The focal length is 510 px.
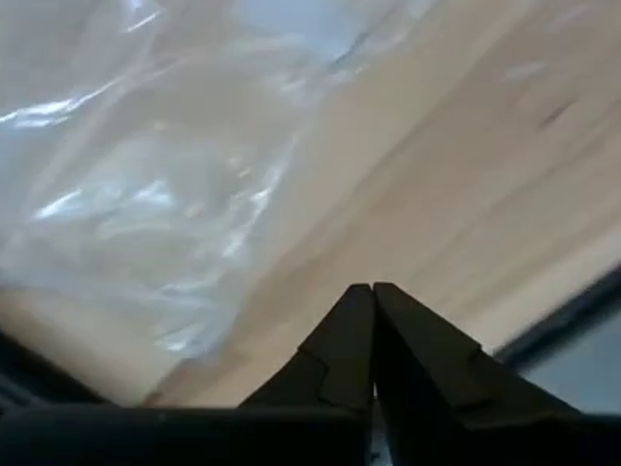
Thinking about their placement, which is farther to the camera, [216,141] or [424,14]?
[216,141]

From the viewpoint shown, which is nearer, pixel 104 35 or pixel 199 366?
pixel 104 35

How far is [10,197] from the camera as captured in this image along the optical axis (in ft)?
0.712

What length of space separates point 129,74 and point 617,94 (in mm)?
171

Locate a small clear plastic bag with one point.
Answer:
[118, 152]

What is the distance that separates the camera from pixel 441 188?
192mm

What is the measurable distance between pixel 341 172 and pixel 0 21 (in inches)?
5.36

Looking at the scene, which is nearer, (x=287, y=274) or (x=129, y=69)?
(x=129, y=69)

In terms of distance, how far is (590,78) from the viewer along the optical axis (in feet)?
0.545

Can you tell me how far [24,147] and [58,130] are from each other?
0.062ft

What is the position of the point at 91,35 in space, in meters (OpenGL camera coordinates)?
(-0.079, 0.071, -0.179)

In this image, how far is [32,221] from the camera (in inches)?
8.72

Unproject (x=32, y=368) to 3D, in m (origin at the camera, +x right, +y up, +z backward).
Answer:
(-0.143, -0.069, -0.260)

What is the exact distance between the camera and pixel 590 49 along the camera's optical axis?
16.2 centimetres

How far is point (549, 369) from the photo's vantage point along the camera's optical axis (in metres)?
0.227

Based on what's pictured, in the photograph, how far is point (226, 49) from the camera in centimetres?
17.6

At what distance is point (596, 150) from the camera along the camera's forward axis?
178mm

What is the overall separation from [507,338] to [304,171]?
116mm
